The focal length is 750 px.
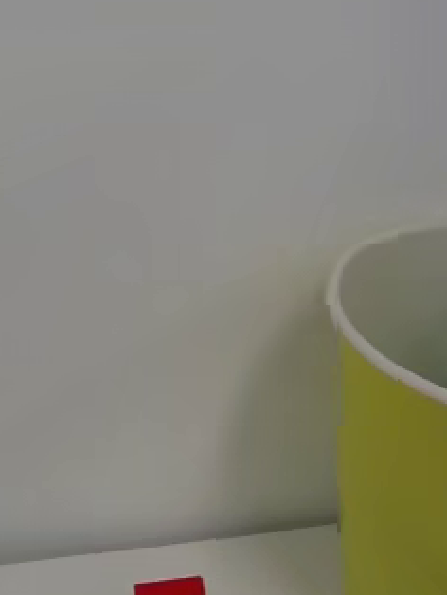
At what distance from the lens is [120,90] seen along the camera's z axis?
39.5 centimetres

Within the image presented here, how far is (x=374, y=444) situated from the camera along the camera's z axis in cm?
36.0

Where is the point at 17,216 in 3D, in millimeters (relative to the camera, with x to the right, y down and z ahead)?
(-117, -46, 417)

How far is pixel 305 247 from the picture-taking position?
0.46m

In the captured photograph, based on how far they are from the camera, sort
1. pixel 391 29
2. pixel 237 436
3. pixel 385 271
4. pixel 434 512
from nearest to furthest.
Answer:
pixel 434 512 → pixel 391 29 → pixel 385 271 → pixel 237 436

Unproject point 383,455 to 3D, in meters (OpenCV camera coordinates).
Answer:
(0.074, 0.073, 0.357)

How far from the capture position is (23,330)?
45.1 centimetres

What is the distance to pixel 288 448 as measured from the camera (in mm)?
529

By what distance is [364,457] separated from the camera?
1.236 feet

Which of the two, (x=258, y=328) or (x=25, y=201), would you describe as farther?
(x=258, y=328)

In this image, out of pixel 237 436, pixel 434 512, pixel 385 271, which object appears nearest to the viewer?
pixel 434 512

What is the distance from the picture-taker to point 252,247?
1.486 feet

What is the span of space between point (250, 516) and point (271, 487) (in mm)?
29

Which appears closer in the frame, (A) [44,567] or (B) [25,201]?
(B) [25,201]

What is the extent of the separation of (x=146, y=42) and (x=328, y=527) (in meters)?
0.36

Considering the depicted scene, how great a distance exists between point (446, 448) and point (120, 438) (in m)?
0.24

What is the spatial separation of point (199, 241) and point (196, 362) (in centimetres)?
8.5

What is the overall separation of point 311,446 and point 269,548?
0.253ft

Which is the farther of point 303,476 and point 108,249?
point 303,476

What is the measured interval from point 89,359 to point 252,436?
0.421 ft

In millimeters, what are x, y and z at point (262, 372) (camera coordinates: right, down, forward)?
(25, 49, 496)

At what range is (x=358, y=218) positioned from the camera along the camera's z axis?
0.46 meters

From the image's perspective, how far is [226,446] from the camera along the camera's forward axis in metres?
0.52
